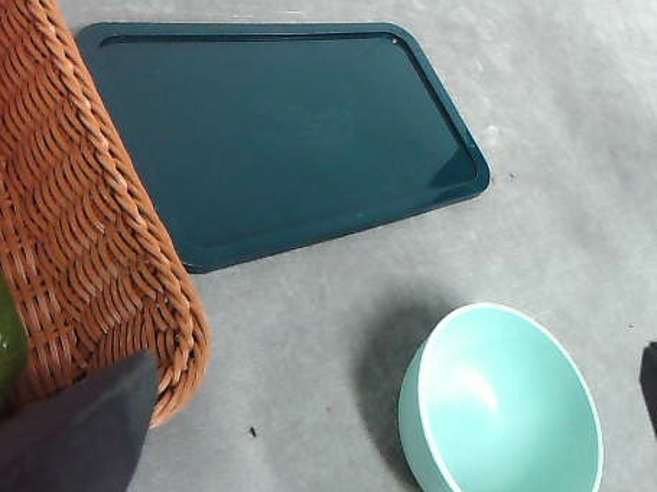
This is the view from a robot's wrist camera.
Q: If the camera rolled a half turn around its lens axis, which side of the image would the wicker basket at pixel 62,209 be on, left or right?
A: Right.
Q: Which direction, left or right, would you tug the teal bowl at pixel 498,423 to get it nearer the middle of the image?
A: Left.
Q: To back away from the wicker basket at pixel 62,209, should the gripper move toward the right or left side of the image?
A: Right.
